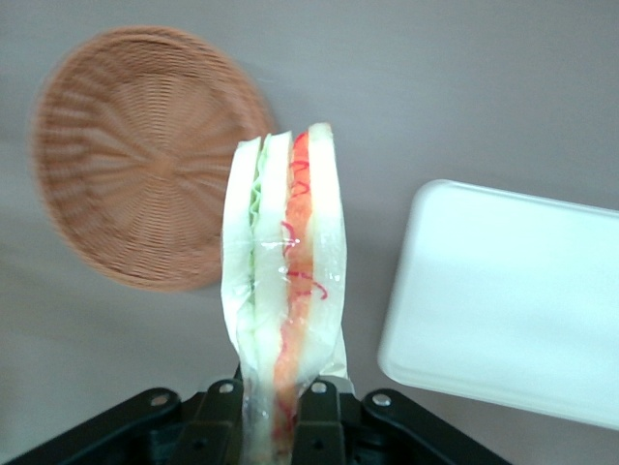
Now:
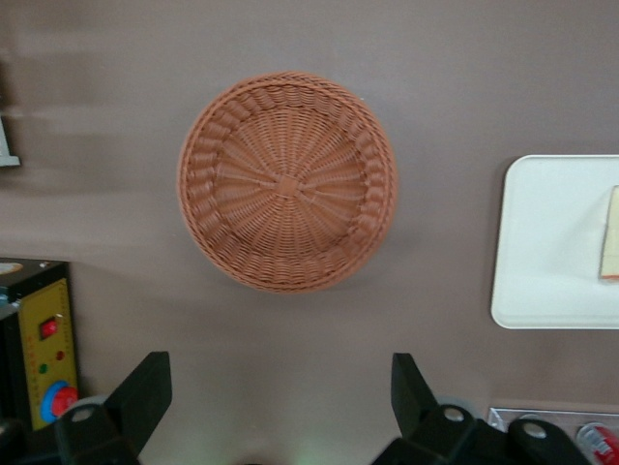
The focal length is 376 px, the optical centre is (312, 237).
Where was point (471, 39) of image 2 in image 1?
[398, 32]
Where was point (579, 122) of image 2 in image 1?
[512, 154]
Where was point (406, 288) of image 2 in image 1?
hidden
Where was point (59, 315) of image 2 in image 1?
out of view
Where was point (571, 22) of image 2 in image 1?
[515, 34]
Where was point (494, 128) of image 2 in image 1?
[412, 142]
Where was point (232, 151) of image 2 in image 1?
[109, 114]
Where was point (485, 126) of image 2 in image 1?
[401, 138]
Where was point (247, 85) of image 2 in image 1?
[114, 35]
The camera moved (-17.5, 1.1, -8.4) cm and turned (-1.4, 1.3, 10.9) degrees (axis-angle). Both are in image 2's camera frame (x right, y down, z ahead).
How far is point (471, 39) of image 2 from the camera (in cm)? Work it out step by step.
In image 1: (398, 32)
Lens distortion: small
Corrected for the turn = (398, 32) rotated by (1.4, -1.3, -10.9) degrees = (349, 9)
Parallax in x = 349 - 471 = -122 px
Pixels from centre = 349 - 312 = 37 px
Depth = (focal length * move right - pixels from centre * move ahead) / parallax = (376 * (-17.5) - 37 * (-8.4)) / (-122) = (-6580 - (-310.8)) / (-122) = -6269.2 / (-122) = 51.4 cm
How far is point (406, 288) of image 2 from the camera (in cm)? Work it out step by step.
In image 1: hidden, so can't triangulate
Depth by eye ≈ 58.6 cm
